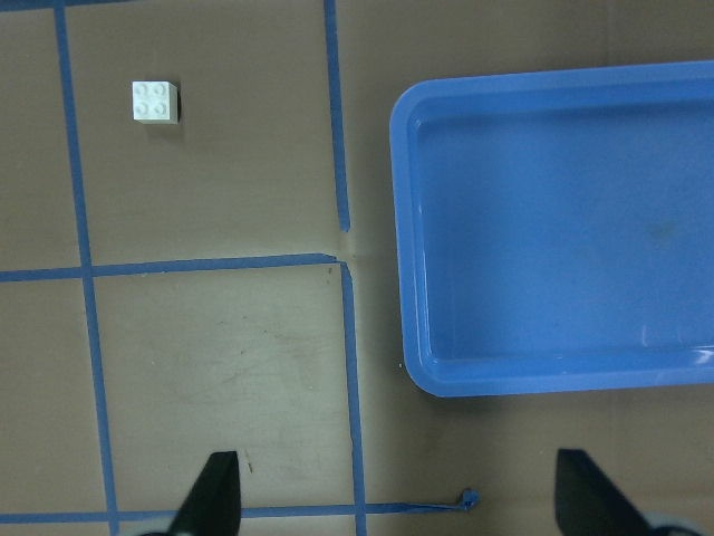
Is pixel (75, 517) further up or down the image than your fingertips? down
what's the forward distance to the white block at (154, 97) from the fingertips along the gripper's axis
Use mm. approx. 295 millimetres
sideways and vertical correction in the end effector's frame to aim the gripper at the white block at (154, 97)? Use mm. left 188 millimetres / up 170 millimetres
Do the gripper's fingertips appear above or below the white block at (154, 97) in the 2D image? below
